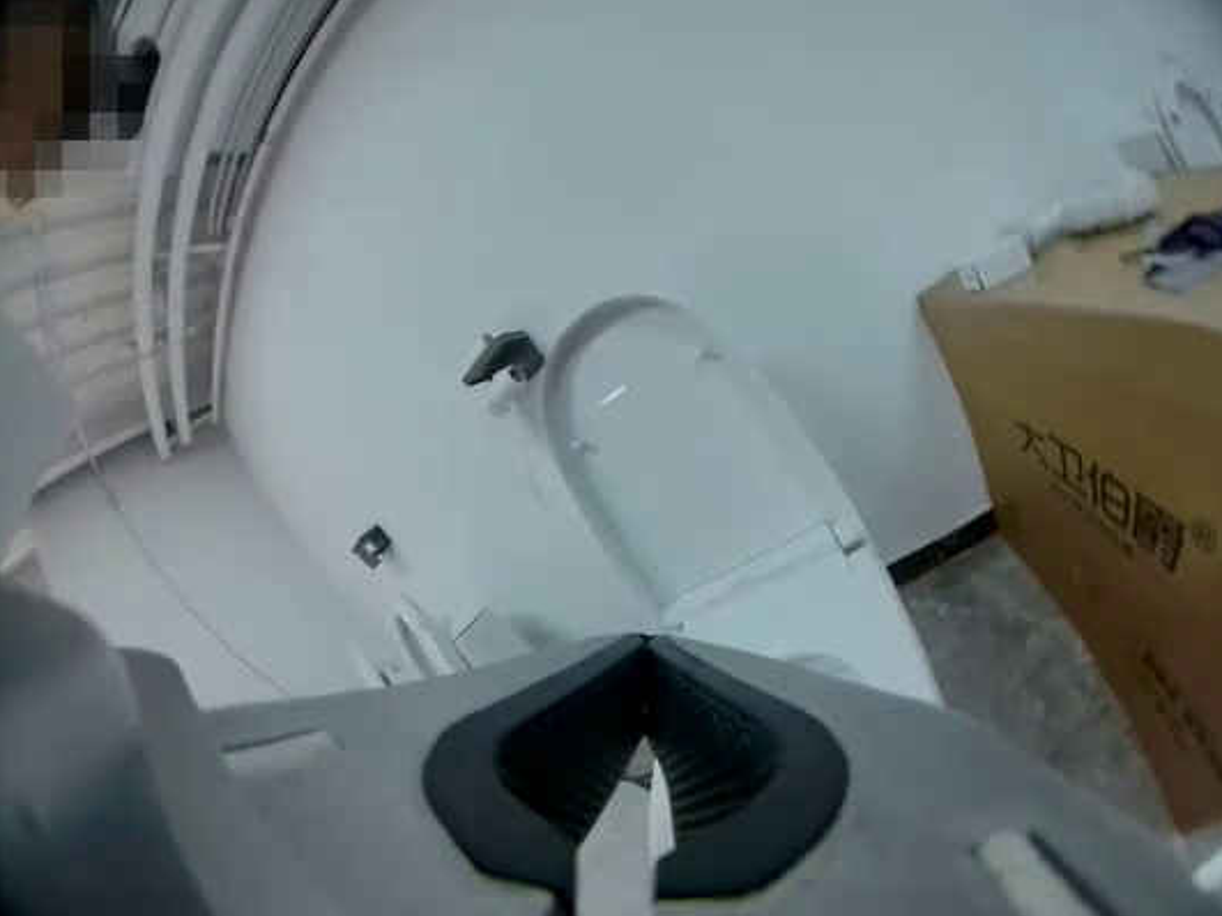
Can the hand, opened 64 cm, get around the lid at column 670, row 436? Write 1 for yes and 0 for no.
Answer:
1
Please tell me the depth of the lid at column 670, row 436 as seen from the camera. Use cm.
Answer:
55.7
